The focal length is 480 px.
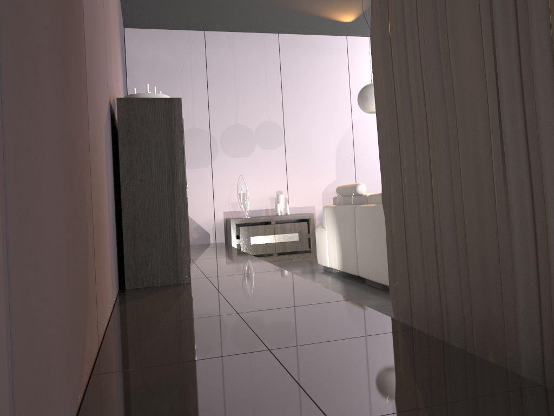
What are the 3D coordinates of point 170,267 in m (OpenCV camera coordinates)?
(-0.61, 0.47, 2.73)

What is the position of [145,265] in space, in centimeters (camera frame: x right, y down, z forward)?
(-74, 46, 270)

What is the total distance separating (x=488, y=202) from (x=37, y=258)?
1.22 metres

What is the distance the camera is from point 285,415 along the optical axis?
3.25 feet

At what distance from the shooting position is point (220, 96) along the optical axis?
20.5 feet

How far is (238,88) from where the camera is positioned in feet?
20.7

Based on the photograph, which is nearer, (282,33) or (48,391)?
(48,391)

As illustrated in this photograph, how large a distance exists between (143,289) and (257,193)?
374cm

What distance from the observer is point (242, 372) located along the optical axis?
1254 mm

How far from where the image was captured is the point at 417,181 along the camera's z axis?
6.00 ft

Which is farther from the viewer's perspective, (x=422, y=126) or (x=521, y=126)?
(x=422, y=126)

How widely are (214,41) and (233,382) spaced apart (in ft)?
18.5

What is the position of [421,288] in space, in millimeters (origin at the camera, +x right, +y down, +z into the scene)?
(546, 394, 1815)

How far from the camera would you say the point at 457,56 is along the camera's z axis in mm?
1536

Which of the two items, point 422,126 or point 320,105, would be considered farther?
point 320,105

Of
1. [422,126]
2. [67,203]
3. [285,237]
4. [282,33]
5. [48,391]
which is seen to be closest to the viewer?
[48,391]

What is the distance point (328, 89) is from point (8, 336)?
6.32 metres

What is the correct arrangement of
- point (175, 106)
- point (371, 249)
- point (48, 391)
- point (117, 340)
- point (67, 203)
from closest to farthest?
point (48, 391) → point (67, 203) → point (117, 340) → point (175, 106) → point (371, 249)

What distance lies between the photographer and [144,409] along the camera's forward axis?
1.06 metres

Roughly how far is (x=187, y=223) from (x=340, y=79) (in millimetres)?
4517

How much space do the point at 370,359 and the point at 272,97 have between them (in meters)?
5.41

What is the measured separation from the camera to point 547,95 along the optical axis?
122 cm

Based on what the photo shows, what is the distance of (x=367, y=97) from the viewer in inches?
183
